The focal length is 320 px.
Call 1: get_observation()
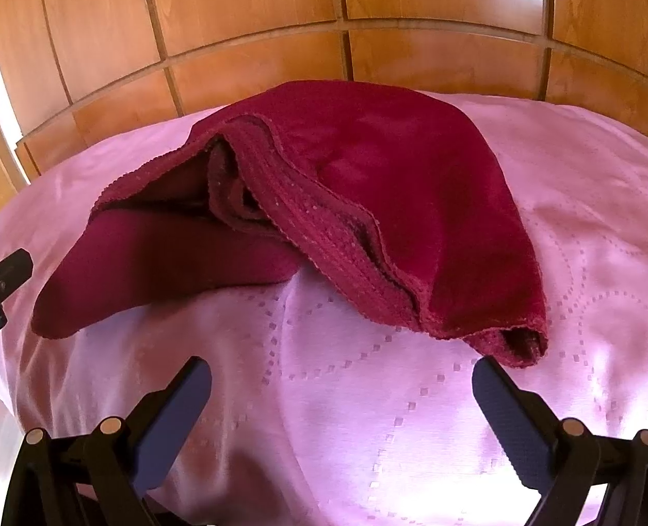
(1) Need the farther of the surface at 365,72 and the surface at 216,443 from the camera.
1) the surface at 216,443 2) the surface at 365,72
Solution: 2)
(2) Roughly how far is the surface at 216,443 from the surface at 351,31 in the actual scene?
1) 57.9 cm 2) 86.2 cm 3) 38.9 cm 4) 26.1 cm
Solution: 1)
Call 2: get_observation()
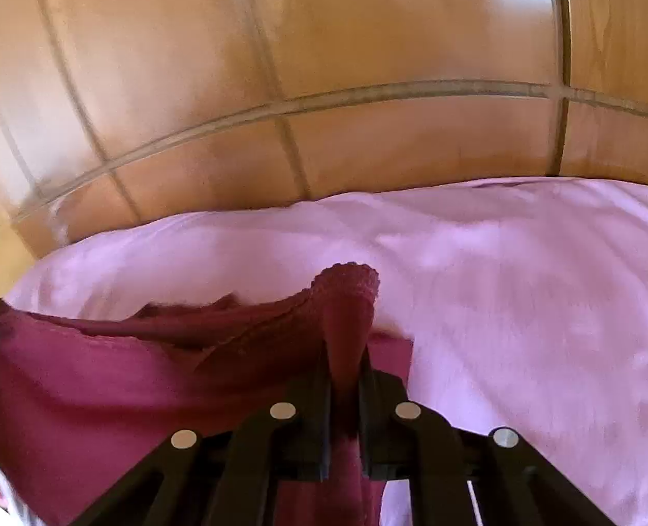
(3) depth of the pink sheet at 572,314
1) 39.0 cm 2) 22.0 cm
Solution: 2)
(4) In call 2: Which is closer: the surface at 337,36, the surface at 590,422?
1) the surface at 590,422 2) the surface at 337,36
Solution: 1)
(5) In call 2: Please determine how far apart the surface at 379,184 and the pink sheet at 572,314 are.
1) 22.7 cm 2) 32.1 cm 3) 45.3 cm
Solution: 2)
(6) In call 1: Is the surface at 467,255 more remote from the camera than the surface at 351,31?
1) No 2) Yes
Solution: 1)
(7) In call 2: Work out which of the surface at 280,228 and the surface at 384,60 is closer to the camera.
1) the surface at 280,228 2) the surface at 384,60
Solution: 2)
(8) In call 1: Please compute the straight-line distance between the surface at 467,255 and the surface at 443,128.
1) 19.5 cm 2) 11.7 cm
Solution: 2)
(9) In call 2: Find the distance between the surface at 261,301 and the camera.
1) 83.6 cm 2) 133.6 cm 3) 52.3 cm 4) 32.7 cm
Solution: 4)
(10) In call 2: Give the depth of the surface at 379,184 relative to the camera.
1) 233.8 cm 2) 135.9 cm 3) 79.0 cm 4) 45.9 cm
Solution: 4)
